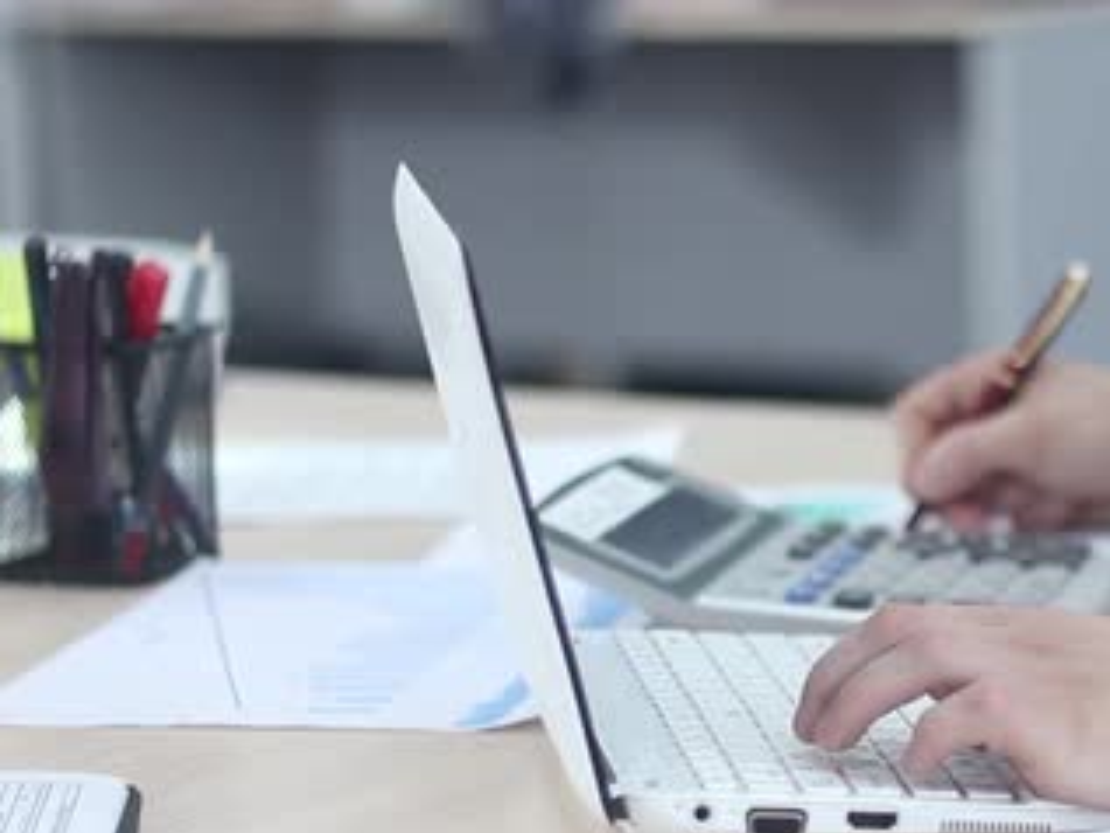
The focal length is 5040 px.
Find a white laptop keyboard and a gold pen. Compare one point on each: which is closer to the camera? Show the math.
White laptop keyboard: pixel (758, 726), depth ≈ 133.8 cm
Gold pen: pixel (1027, 351), depth ≈ 166.3 cm
Compare the depths: 133.8 < 166.3
Closer to the camera: white laptop keyboard
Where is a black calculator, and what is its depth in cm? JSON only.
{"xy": [793, 558], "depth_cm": 155.5}
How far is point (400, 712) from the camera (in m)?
1.424
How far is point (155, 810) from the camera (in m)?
1.328
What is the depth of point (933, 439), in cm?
168.7
